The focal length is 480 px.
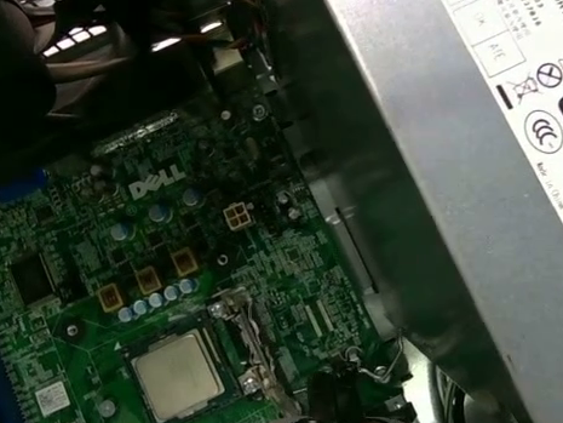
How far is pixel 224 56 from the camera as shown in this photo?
0.20m

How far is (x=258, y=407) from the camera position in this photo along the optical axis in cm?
21.6

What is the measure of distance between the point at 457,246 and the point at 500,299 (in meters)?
0.01

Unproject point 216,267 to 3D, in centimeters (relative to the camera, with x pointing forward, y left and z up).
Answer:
(22.2, 3.0, -2.5)

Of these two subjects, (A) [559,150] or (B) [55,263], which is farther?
(B) [55,263]

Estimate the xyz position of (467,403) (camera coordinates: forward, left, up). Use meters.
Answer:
(0.221, -0.086, -0.089)

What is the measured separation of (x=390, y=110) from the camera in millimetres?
82

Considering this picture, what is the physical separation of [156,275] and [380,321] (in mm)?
104

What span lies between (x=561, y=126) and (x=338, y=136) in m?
0.07

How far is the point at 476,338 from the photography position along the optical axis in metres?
0.09

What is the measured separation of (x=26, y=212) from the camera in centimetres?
22.8

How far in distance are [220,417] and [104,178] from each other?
12.1 cm

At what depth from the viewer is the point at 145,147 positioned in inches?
9.01

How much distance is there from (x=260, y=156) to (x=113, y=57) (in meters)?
0.08

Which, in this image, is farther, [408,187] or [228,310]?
[228,310]

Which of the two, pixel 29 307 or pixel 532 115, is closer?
pixel 532 115

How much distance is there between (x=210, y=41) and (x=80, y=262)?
4.63 inches

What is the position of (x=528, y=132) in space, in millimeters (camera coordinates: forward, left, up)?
(80, -42, 13)

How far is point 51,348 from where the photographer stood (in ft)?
0.73

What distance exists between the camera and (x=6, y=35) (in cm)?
12.4

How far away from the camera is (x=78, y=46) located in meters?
0.17
